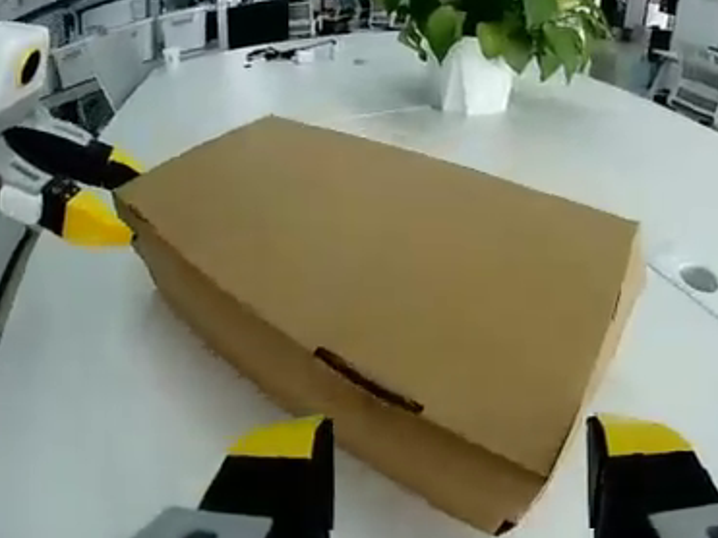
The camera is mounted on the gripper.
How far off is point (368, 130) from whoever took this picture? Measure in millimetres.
around 548 mm
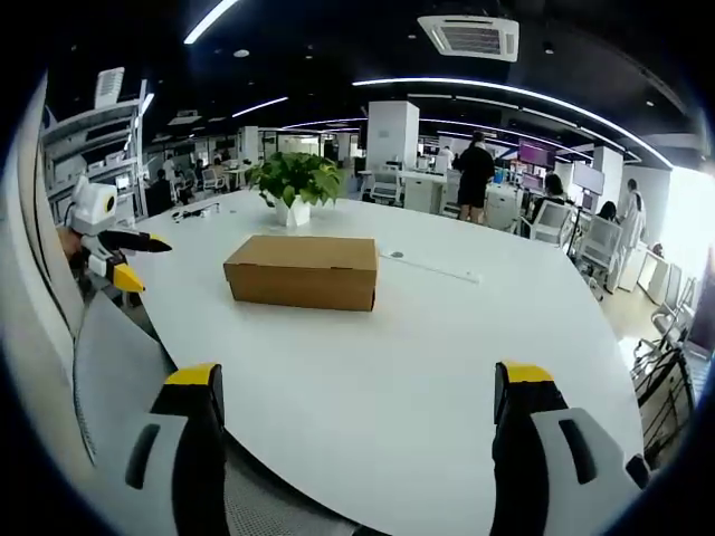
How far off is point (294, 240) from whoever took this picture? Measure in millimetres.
around 517 mm
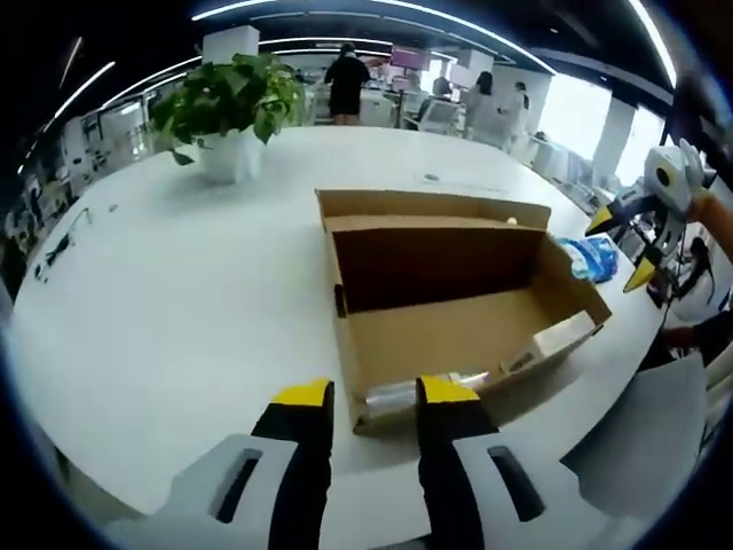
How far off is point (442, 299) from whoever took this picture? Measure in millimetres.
around 281 mm
